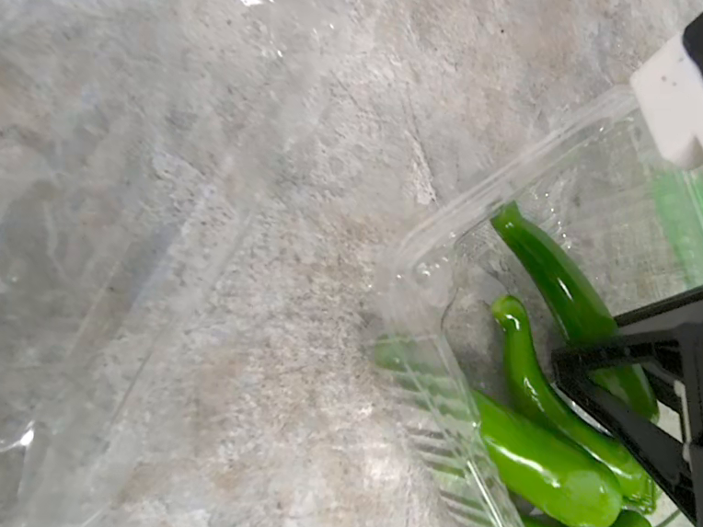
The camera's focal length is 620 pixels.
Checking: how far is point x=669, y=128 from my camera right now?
154 millimeters
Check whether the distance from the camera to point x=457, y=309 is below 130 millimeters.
No
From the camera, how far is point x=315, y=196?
198 millimeters
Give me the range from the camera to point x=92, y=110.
174 millimeters
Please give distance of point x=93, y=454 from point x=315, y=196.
84 millimeters
